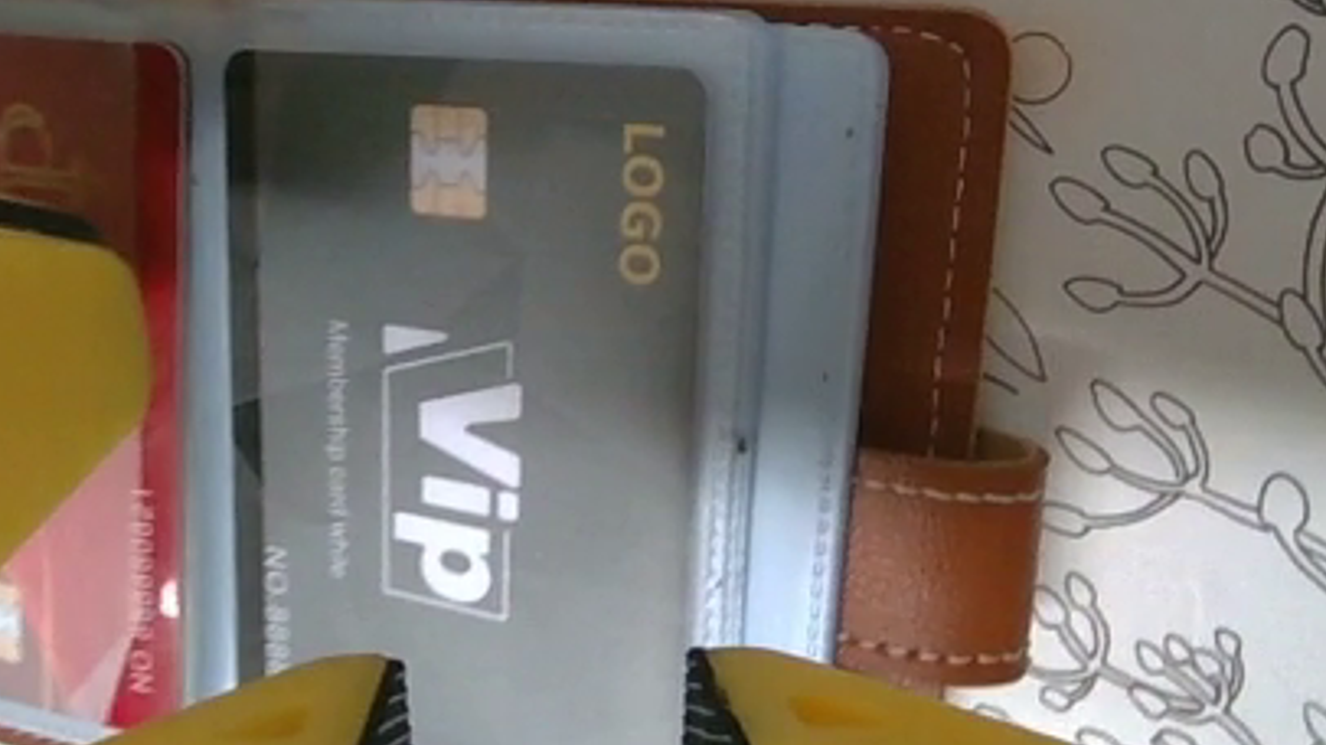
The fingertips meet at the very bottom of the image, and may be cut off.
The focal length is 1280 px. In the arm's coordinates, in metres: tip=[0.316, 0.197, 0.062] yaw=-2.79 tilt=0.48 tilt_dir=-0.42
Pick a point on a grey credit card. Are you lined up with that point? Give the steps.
Grey credit card: pixel (468, 256)
Where the gripper would land: (667, 545)
Offset right in the image ≈ -0.020 m
Offset up in the image ≈ 0.029 m
Image right, in the arm's axes = (cos(yaw), sin(yaw)) = (cos(-2.79), sin(-2.79)) = (-0.939, -0.344)
Image up, in the arm's axes = (-sin(yaw), cos(yaw)) = (0.344, -0.939)
Move = offset right × image right + offset up × image up = -0.020 × (-0.939, -0.344) + 0.029 × (0.344, -0.939) = (0.029, -0.020) m
New position = tip + move = (0.316, 0.197) + (0.029, -0.020) = (0.345, 0.177) m
Distance to move = √(0.029² + (-0.020)²) = 0.035 m
Lined up (within 0.02 m)? 0.035 ≥ 0.02, so no
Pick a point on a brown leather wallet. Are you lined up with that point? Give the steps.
Brown leather wallet: pixel (938, 570)
Where the gripper would land: (667, 545)
Offset right in the image ≈ 0.026 m
Offset up in the image ≈ 0.000 m
Image right, in the arm's axes = (cos(yaw), sin(yaw)) = (cos(-2.79), sin(-2.79)) = (-0.939, -0.344)
Image up, in the arm's axes = (-sin(yaw), cos(yaw)) = (0.344, -0.939)
Move = offset right × image right + offset up × image up = 0.026 × (-0.939, -0.344) + 0.000 × (0.344, -0.939) = (-0.024, -0.009) m
New position = tip + move = (0.316, 0.197) + (-0.024, -0.009) = (0.292, 0.188) m
Distance to move = √((-0.024)² + (-0.009)²) = 0.026 m
Lined up (within 0.02 m)? 0.026 ≥ 0.02, so no
